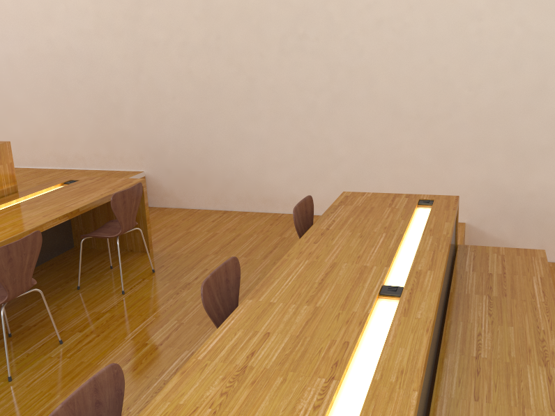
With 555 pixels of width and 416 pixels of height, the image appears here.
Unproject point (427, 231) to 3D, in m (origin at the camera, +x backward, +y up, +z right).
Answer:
(-3.29, -0.13, 0.80)

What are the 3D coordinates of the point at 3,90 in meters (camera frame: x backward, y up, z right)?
(-6.61, 1.25, -2.93)

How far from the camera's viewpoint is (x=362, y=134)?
549cm

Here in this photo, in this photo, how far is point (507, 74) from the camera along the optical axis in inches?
196

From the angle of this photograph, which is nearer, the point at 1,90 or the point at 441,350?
the point at 441,350

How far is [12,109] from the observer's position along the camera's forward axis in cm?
664

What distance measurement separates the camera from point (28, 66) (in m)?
6.43

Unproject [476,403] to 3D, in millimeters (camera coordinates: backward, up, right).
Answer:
(-2300, -726, 740)

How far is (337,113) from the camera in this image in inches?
217

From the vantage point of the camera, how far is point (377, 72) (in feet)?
17.4

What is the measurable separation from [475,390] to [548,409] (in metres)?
0.26

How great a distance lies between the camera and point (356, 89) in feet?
17.7

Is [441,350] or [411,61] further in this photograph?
[411,61]

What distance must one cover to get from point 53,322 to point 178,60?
3.16 meters

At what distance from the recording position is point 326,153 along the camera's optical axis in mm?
5644

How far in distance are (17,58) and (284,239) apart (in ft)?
11.6

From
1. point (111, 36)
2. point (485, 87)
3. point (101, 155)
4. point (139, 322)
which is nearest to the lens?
point (139, 322)

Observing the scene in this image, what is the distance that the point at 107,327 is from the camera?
372 cm

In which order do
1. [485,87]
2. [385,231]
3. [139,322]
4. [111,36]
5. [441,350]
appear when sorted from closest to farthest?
1. [441,350]
2. [385,231]
3. [139,322]
4. [485,87]
5. [111,36]

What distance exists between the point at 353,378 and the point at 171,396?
0.57 metres

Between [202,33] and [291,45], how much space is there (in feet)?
2.84

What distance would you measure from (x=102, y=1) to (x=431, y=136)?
3.38 m

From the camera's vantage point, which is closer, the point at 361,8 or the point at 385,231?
the point at 385,231
